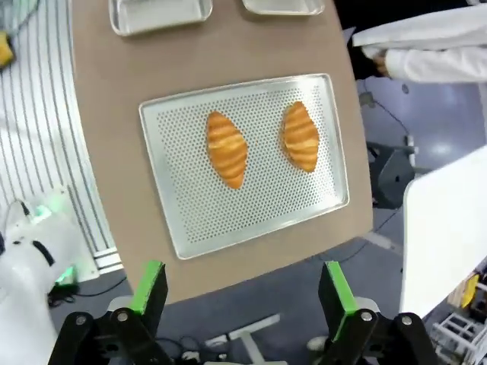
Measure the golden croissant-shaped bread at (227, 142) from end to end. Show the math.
Actual size ≈ 12.3 cm
Edge pixels: (227, 118), (227, 184)
Apparent size = 184 − 118 = 66 px
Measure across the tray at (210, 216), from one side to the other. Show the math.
Actual size ≈ 31.0 cm
Edge pixels: (232, 85), (266, 233)
Apparent size = √((266 − 232)² + (233 − 85)²) = 152 px
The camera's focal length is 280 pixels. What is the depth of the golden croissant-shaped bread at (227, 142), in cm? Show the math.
Distance = focal length × actual size / apparent size = 280 × 12.3 / 66 = 52.2 cm
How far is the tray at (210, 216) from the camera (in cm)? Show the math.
Distance = focal length × actual size / apparent size = 280 × 31.0 / 152 = 57.1 cm
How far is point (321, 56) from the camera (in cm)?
56.3
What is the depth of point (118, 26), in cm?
41.3
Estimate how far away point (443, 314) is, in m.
2.556
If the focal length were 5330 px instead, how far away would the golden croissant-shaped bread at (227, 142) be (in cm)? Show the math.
Distance = focal length × actual size / apparent size = 5330 × 12.3 / 66 = 993.3 cm
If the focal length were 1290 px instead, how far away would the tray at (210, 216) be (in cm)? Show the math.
Distance = focal length × actual size / apparent size = 1290 × 31.0 / 152 = 263.1 cm
